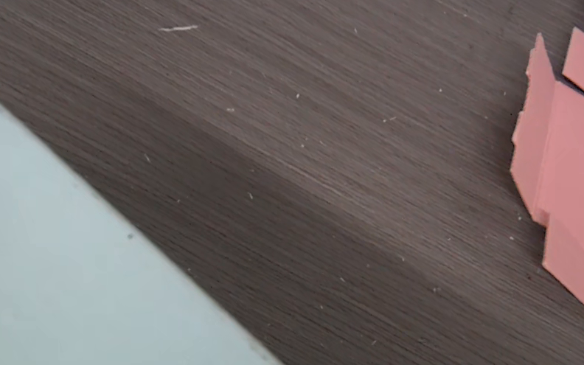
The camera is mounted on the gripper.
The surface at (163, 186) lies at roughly 11.1 inches from the camera.
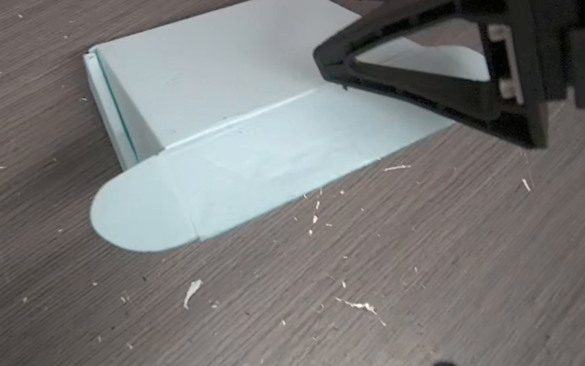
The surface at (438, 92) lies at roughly 6.9 inches from the camera.
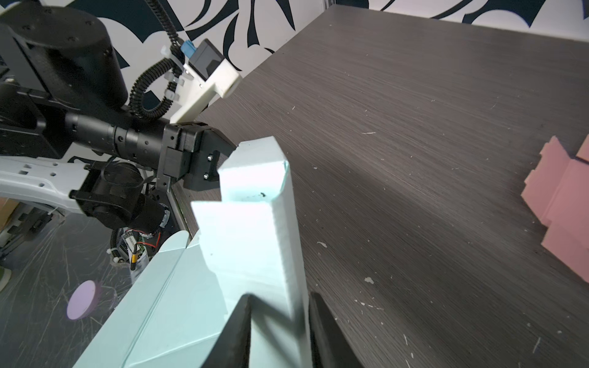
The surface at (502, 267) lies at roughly 9.2 inches from the camera.
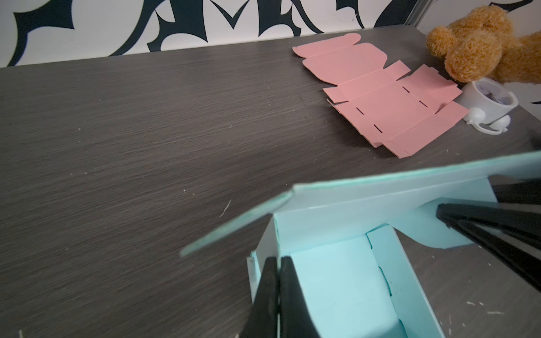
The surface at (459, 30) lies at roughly 17.5 inches from the camera.
